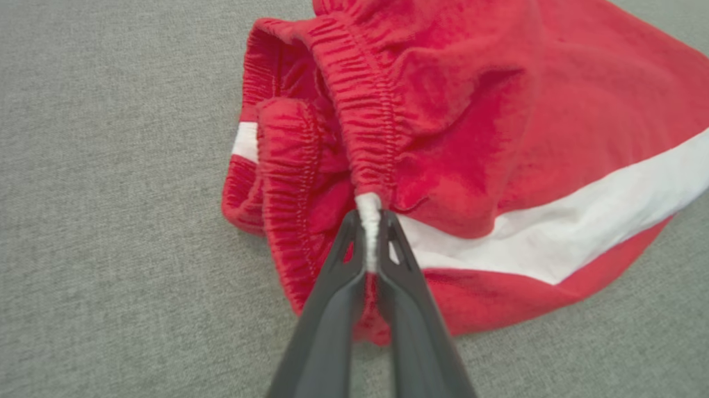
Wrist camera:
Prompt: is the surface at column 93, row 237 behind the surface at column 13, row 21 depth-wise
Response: No

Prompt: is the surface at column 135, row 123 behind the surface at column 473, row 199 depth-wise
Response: Yes

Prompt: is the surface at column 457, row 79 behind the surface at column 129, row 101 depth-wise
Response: No

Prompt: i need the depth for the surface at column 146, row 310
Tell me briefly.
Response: Roughly 12.1 cm.

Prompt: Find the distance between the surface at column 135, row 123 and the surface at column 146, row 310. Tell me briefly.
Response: I get 9.3 cm.

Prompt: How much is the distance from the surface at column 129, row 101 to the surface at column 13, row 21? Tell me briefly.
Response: The distance is about 12.7 cm.

